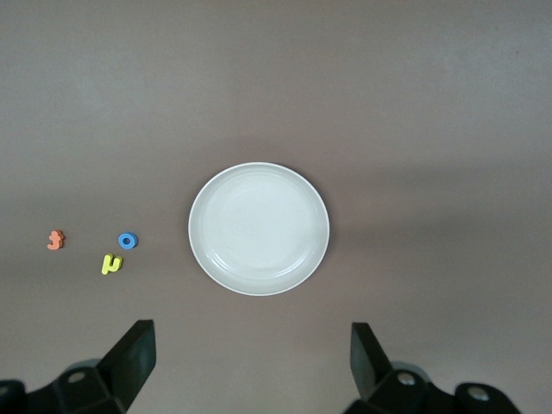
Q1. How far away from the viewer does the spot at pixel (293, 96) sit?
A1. approx. 44.5 cm

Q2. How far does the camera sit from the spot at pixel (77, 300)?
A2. approx. 53.1 cm

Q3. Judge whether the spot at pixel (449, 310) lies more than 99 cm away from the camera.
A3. no

